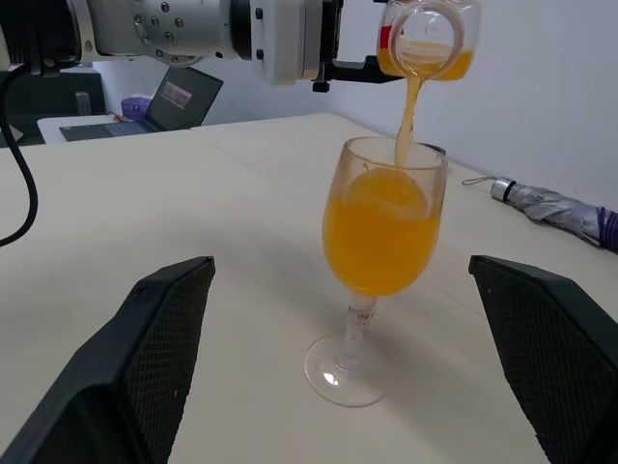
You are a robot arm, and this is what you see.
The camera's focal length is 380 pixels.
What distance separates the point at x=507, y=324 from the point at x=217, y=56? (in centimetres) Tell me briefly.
Around 26.7cm.
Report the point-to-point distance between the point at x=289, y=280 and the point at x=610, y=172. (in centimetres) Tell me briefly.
Just about 53.0cm.
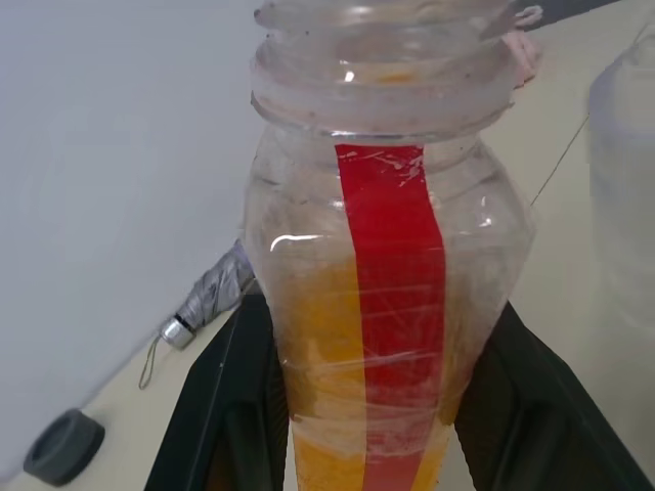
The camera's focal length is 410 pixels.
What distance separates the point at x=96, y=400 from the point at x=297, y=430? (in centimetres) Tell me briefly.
Around 50.4cm.
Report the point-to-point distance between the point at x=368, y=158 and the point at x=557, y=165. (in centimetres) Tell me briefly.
Just about 32.3cm.
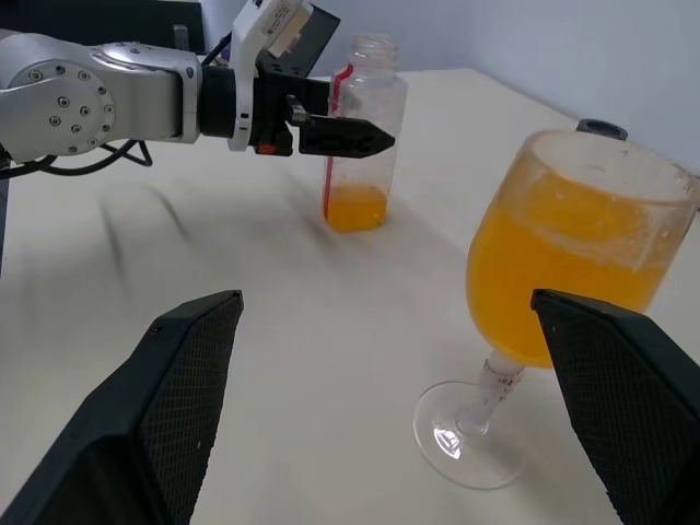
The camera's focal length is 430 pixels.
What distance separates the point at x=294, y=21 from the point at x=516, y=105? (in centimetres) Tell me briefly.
Around 54.7cm.
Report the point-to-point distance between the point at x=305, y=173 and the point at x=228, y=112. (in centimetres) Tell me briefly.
Just about 16.7cm.
